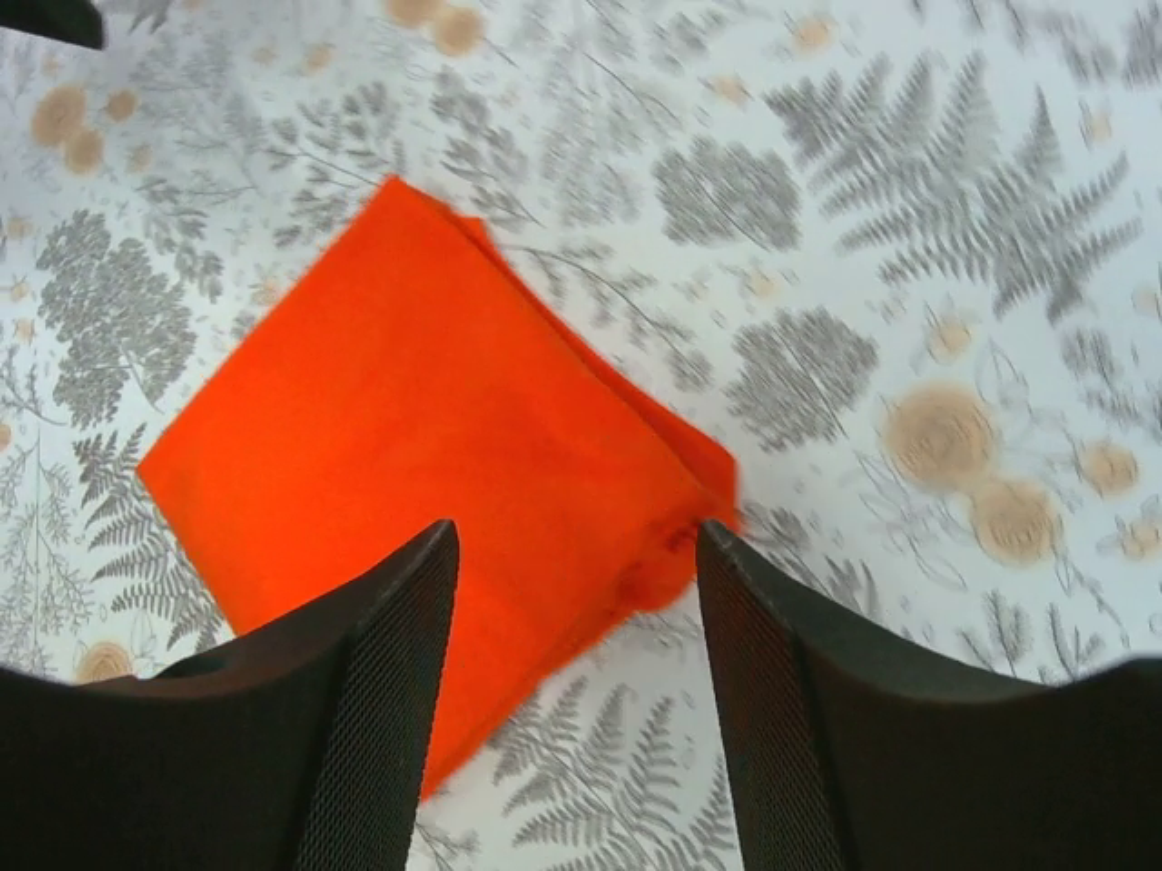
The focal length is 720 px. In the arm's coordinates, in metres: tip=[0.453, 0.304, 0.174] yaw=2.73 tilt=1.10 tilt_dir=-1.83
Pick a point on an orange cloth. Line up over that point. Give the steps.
Orange cloth: at (409, 394)
Where the gripper would land: (680, 563)
Error right in the picture ~ -0.120 m
Error up in the picture ~ 0.075 m
Picture right, in the arm's axes = (cos(yaw), sin(yaw)) = (cos(2.73), sin(2.73)) = (-0.916, 0.400)
Picture up, in the arm's axes = (-sin(yaw), cos(yaw)) = (-0.400, -0.916)
Move = error right * picture right + error up * picture up = -0.120 * (-0.916, 0.400) + 0.075 * (-0.400, -0.916) = (0.080, -0.117) m
New position = tip + move = (0.453, 0.304) + (0.080, -0.117) = (0.533, 0.187) m
Distance to move = sqrt(0.080**2 + (-0.117)**2) = 0.142 m
Lined up to begin with (within 0.02 m)? 0.142 >= 0.02, so no
